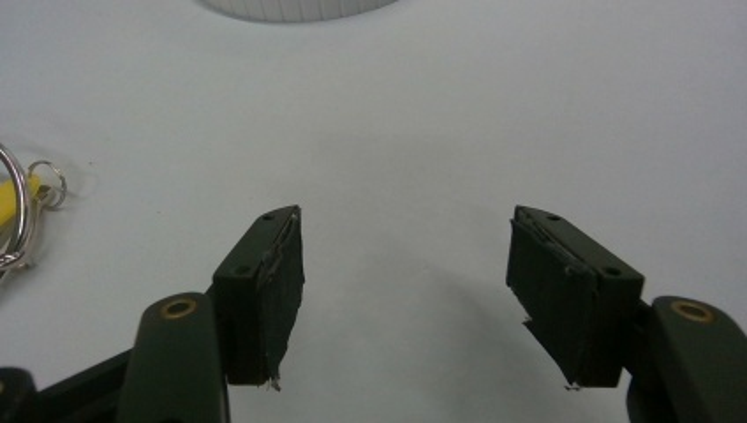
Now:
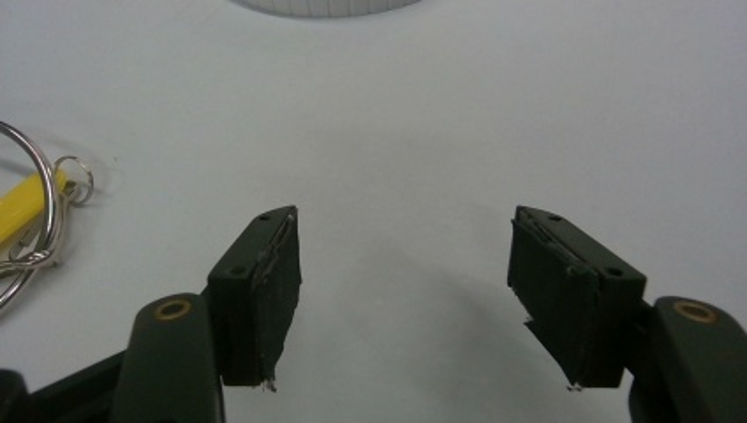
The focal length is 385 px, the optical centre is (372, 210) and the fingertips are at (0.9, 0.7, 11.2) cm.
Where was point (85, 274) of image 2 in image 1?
[59, 276]
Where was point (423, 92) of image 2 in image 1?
[402, 92]
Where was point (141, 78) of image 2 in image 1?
[117, 84]
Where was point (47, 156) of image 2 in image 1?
[21, 161]
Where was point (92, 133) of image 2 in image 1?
[66, 138]
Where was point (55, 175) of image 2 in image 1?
[28, 180]
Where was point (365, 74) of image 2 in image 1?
[341, 76]
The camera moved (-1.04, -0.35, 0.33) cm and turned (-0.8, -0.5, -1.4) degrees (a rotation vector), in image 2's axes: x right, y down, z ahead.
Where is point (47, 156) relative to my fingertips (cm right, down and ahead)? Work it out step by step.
Same point in image 1: (21, 161)
Lens distortion: small
With the camera's turn undone = (21, 161) rotated by (0.8, 0.5, 1.4) degrees = (28, 147)
Shift in x = 28 - 47 = -19 px
Pixels from centre = 28 - 372 = -344 px
Depth = (focal length * move right - pixels from centre * move ahead) / shift = (385 * (-1.04) - (-344) * 0.33) / (-19) = (-400.4 - (-113.52)) / (-19) = -286.88 / (-19) = 15.1 cm
Right of the camera ≈ -12.9 cm
Down from the camera ≈ -2.2 cm
Offset = (right, down, depth) - fingertips = (-12.9, -2.2, 15.1) - (0.9, 0.7, 11.2) = (-13.8, -2.9, 3.9) cm
Between the fingers? no
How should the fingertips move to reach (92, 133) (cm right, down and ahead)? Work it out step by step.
Same point in image 1: (66, 138)
Lens distortion: small
With the camera's turn undone = (66, 138) rotated by (0.8, 0.5, 1.4) degrees = (72, 126)
Shift in x = 72 - 92 = -20 px
Pixels from centre = 72 - 372 = -300 px
Depth = (focal length * move right - pixels from centre * move ahead) / shift = (385 * (-1.04) - (-300) * 0.33) / (-20) = (-400.4 - (-99)) / (-20) = -301.4 / (-20) = 15.1 cm
Right of the camera = (x - centre x) * depth / focal length = (92 - 372) * 15.1 / 385 = -11.0 cm
Down from the camera = (y - centre y) * depth / focal length = (133 - 210) * 15.1 / 385 = -3.0 cm
Offset = (right, down, depth) - fingertips = (-11.0, -3.0, 15.1) - (0.9, 0.7, 11.2) = (-11.9, -3.7, 3.9) cm
Between the fingers? no
